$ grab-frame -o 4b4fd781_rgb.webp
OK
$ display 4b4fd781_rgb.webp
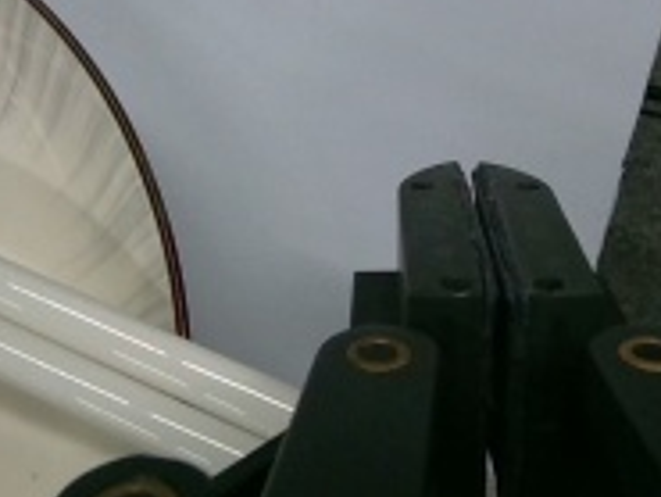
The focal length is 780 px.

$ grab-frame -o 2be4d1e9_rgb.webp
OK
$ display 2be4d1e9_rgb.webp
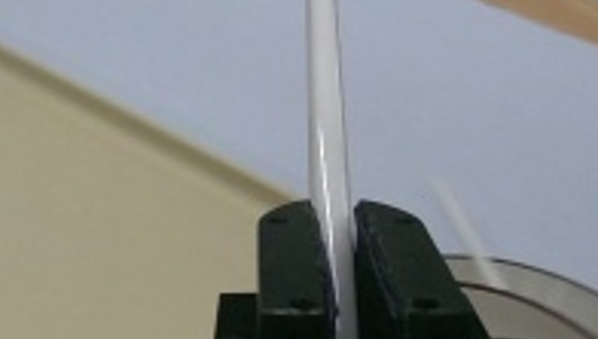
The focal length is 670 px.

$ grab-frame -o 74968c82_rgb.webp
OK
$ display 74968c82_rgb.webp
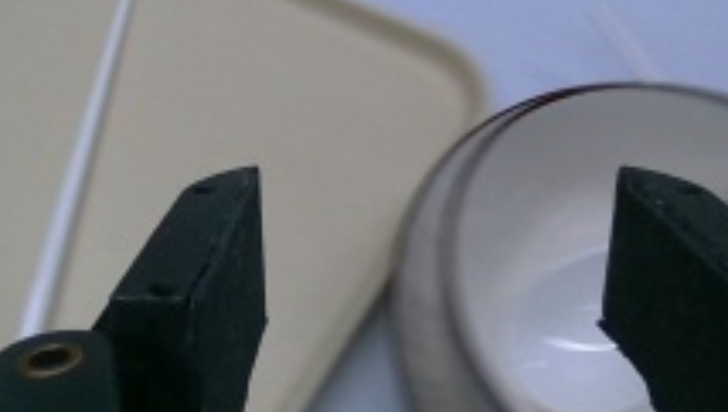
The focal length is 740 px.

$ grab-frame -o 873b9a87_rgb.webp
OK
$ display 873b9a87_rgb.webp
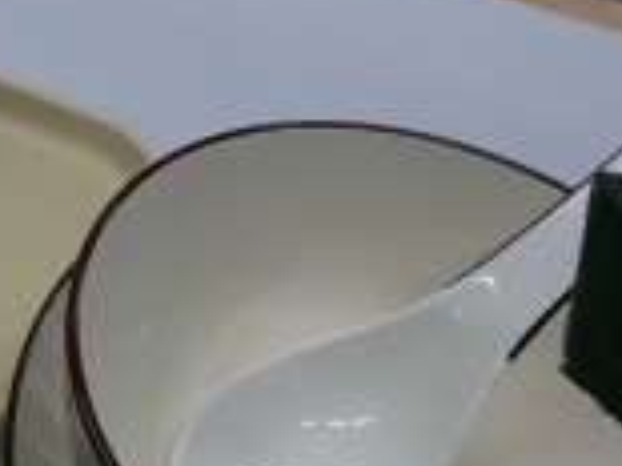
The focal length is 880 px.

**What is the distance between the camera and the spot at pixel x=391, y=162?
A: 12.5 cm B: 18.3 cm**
B: 18.3 cm

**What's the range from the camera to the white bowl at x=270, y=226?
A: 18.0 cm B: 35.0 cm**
A: 18.0 cm

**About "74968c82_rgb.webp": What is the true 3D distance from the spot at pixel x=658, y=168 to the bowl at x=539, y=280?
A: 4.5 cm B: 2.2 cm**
A: 4.5 cm

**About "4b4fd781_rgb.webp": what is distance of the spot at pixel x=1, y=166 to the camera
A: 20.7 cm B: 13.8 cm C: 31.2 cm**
B: 13.8 cm

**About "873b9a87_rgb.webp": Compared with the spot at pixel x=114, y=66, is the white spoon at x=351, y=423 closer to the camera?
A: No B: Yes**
B: Yes

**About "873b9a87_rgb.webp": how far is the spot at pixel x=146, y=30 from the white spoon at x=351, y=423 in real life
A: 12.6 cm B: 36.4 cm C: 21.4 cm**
C: 21.4 cm

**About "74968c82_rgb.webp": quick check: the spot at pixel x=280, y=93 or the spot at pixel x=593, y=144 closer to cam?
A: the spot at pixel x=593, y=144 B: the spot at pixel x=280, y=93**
A: the spot at pixel x=593, y=144

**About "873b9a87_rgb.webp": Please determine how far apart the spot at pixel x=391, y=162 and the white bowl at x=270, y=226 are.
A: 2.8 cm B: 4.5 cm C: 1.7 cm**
A: 2.8 cm

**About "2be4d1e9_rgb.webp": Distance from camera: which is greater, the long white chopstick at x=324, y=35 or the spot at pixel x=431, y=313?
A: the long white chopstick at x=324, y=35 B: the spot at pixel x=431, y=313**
A: the long white chopstick at x=324, y=35

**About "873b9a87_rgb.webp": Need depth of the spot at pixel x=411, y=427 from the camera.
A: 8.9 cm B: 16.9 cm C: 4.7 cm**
B: 16.9 cm

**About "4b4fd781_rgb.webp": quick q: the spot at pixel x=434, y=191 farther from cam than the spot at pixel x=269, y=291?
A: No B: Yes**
A: No

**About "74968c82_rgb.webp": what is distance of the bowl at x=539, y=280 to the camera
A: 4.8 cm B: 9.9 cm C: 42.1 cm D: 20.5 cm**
D: 20.5 cm

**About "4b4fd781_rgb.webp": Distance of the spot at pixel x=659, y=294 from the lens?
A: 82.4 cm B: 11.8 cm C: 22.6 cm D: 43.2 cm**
A: 82.4 cm

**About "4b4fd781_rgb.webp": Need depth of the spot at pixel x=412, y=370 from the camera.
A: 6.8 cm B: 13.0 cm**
A: 6.8 cm

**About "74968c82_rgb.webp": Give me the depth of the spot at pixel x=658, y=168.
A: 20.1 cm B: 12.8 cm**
A: 20.1 cm

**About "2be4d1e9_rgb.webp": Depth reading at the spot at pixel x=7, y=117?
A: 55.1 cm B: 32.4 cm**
B: 32.4 cm

